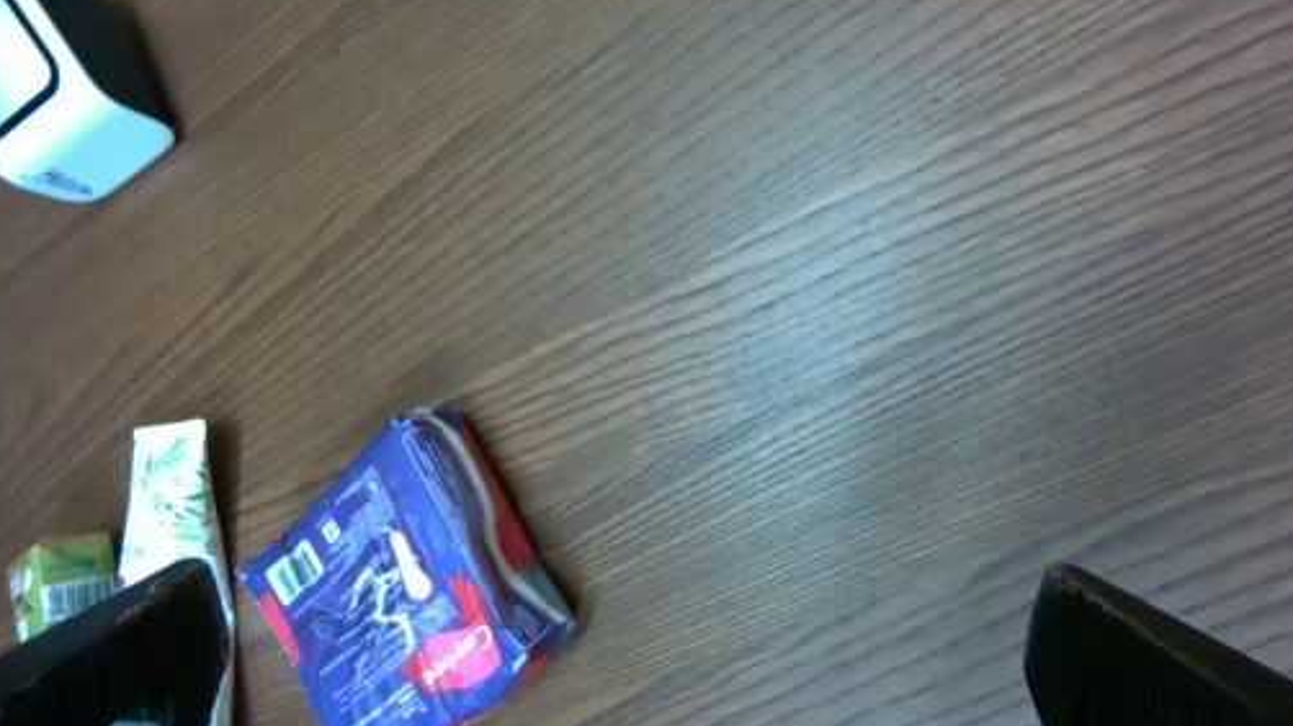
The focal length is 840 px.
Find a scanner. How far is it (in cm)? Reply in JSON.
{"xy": [32, 70], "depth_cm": 44.4}
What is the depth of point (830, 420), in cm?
36.1
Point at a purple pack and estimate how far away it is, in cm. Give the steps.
Pixel: (403, 590)
Opposite edges: (340, 474), (472, 718)
Size in the image = sqrt((472 - 340)^2 + (718 - 474)^2) = 277 px
True size: about 12.1 cm
Depth = focal length * true size / size in the image = 840 * 12.1 / 277 = 36.7 cm
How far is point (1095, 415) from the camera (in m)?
0.33
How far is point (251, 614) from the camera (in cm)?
46.6
